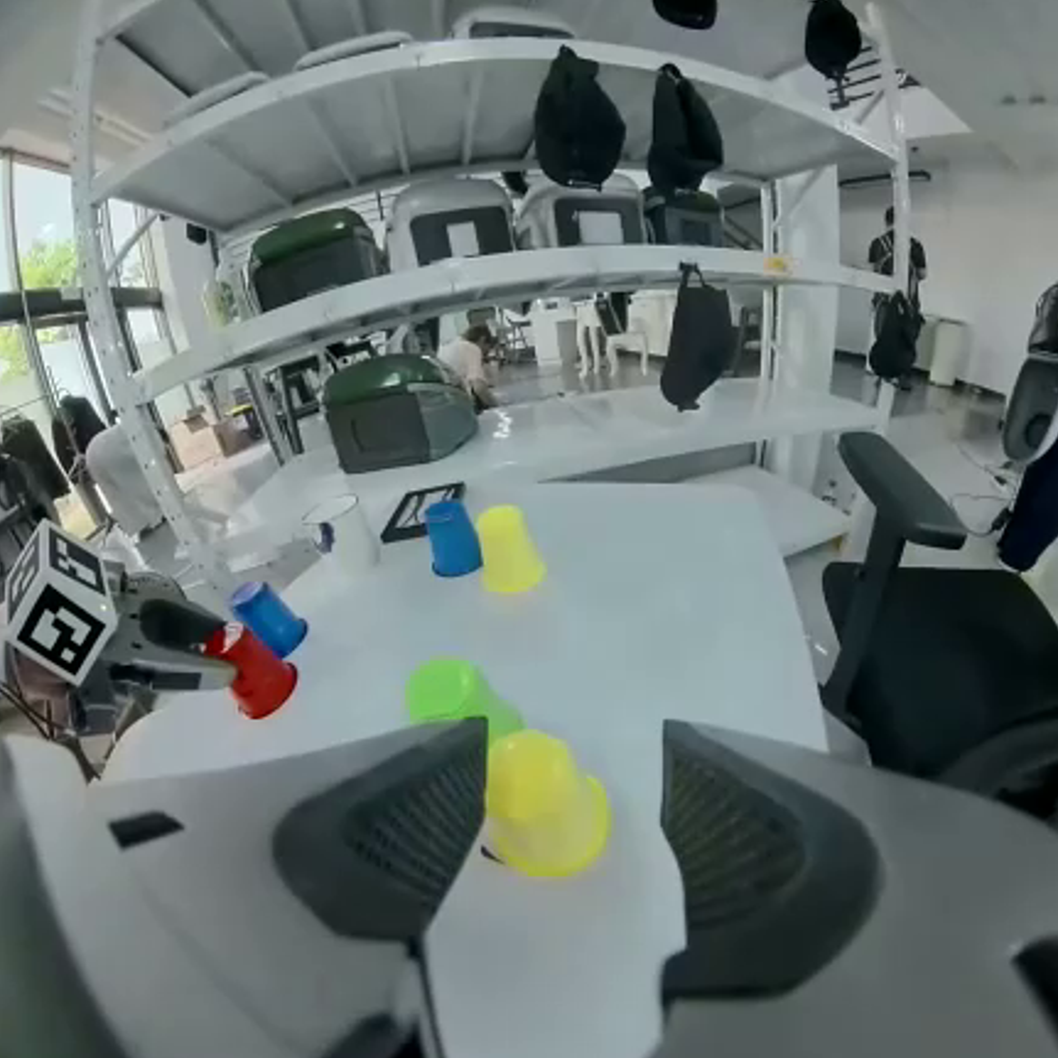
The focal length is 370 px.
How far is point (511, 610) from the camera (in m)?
0.37
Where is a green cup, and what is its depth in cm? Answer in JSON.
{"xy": [445, 688], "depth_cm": 20.9}
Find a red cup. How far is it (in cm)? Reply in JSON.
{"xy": [263, 681], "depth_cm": 27.6}
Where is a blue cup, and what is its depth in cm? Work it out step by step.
Pixel: (455, 543)
Opposite edges: (447, 501), (459, 576)
Span in pixels = sqrt((459 - 447)^2 + (576 - 501)^2) = 76 px
Real span ≈ 9.0 cm
Depth = focal length * real span / span in pixels = 370 * 9.0 / 76 = 43.8 cm
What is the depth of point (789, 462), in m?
1.58
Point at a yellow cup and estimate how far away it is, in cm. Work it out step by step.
Pixel: (514, 565)
Opposite edges: (506, 505), (515, 593)
Span in pixels = sqrt((515 - 506)^2 + (593 - 505)^2) = 88 px
Real span ≈ 9.5 cm
Depth = focal length * real span / span in pixels = 370 * 9.5 / 88 = 39.9 cm
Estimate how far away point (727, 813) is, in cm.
7.6
